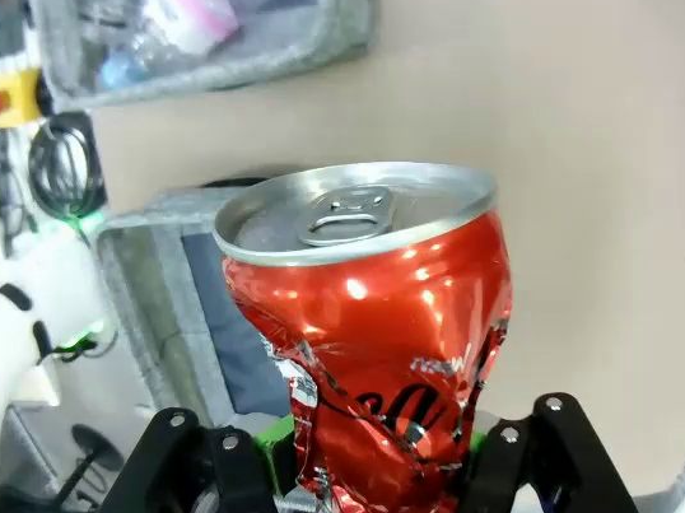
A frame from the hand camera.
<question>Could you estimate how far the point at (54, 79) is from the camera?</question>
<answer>27.3 cm.</answer>
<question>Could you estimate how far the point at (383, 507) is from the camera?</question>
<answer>10.2 cm.</answer>
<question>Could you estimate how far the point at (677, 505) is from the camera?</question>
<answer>41.3 cm.</answer>
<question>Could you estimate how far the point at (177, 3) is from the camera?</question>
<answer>24.0 cm.</answer>
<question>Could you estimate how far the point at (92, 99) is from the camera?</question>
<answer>26.8 cm.</answer>
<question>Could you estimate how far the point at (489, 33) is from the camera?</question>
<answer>27.1 cm.</answer>
